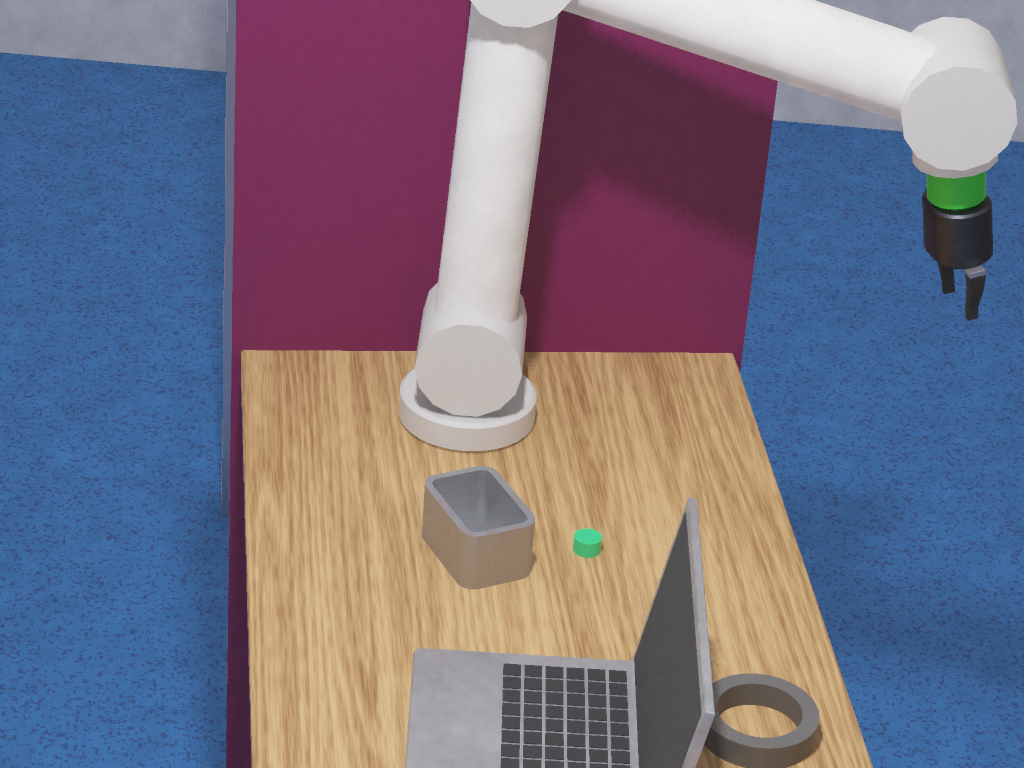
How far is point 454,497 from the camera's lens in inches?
100.61

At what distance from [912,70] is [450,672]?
2.333ft

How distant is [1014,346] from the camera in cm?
483.7

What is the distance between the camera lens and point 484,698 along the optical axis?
91.57 inches

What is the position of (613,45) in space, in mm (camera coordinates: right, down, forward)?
(104, -346, 2692)

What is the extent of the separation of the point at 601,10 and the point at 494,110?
0.14 m

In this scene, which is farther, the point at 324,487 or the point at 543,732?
the point at 324,487

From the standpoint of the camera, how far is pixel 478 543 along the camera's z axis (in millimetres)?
2459

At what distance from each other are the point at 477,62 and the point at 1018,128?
327.3cm

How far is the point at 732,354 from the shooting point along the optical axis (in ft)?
9.50

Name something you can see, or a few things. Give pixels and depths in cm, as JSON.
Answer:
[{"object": "bin", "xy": [478, 527], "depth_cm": 257.0}]

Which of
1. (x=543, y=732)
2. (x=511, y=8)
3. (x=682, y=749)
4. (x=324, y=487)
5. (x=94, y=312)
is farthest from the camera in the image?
(x=94, y=312)

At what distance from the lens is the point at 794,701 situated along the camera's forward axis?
7.667 ft

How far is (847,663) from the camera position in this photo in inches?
156.38

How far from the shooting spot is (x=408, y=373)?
275.1cm

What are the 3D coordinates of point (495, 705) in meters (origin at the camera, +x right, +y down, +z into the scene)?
(-0.015, 0.283, 2.318)

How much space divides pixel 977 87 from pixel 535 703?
0.71 metres

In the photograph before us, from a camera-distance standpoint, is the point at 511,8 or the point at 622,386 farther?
the point at 622,386
